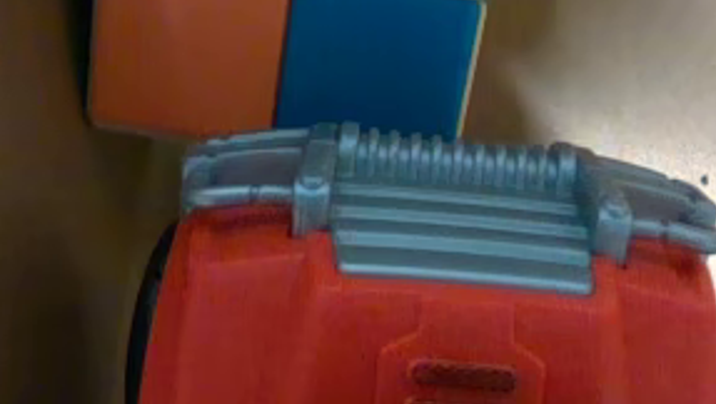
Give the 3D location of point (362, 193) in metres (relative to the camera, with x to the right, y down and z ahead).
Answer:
(0.001, -0.001, 0.081)

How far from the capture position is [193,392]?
0.248ft

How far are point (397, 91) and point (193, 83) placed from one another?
2.7 cm

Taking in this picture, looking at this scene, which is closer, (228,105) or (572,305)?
(572,305)

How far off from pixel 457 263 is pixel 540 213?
0.47 inches

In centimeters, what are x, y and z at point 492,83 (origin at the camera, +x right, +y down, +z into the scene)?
(2.6, -2.3, 15.9)

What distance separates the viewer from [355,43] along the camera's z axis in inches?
4.27

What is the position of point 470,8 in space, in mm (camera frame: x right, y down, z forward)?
(15, -25, 107)

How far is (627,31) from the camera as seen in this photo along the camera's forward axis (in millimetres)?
156

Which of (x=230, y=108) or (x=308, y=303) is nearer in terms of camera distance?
(x=308, y=303)

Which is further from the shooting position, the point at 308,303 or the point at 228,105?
the point at 228,105

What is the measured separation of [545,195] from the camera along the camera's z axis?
84 millimetres

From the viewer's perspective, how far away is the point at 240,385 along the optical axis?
76mm

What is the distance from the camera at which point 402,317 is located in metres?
0.072

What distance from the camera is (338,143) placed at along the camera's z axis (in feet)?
0.280

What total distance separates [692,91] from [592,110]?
20 mm

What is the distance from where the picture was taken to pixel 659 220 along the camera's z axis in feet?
0.267

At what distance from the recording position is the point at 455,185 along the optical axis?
0.276 feet

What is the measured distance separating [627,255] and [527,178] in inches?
0.53

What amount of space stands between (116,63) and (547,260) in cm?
6.4
